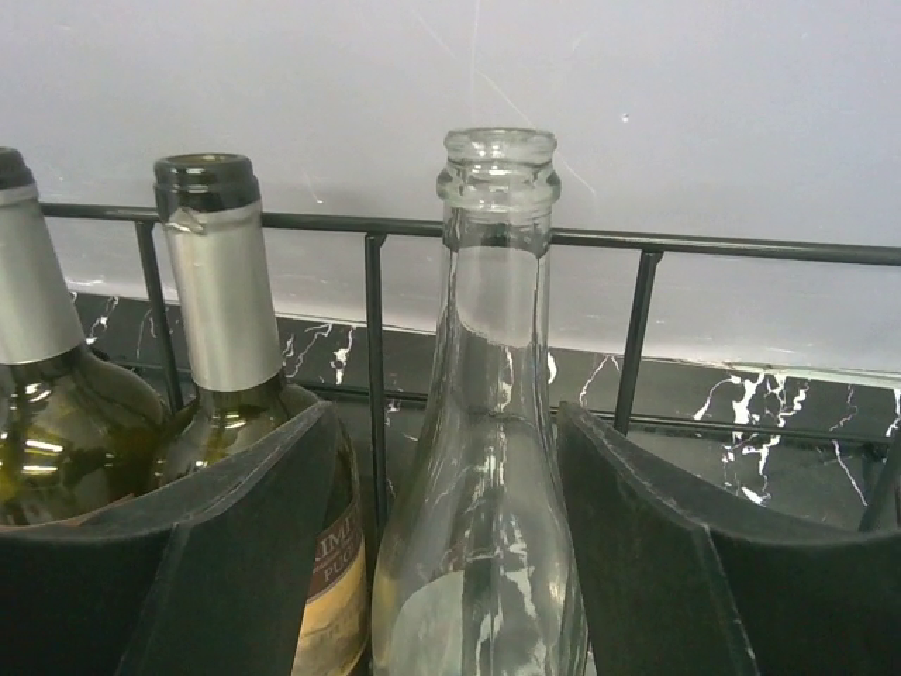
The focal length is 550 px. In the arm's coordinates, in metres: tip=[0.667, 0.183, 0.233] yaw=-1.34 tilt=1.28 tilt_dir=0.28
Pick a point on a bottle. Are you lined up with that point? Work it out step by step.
Bottle: at (82, 421)
Going straight down, the gripper lands at: (451, 428)
Gap right in the picture: about -0.139 m
Gap up in the picture: about 0.011 m
Picture right, in the arm's axes = (cos(yaw), sin(yaw)) = (cos(-1.34), sin(-1.34)) = (0.229, -0.973)
Picture up, in the arm's axes = (-sin(yaw), cos(yaw)) = (0.973, 0.229)
Move = gap right * picture right + gap up * picture up = -0.139 * (0.229, -0.973) + 0.011 * (0.973, 0.229) = (-0.021, 0.138) m
New position = tip + move = (0.667, 0.183) + (-0.021, 0.138) = (0.646, 0.321) m
Distance to move = sqrt((-0.021)^2 + 0.138^2) = 0.140 m
Lined up (within 0.02 m)? 0.140 >= 0.02, so no
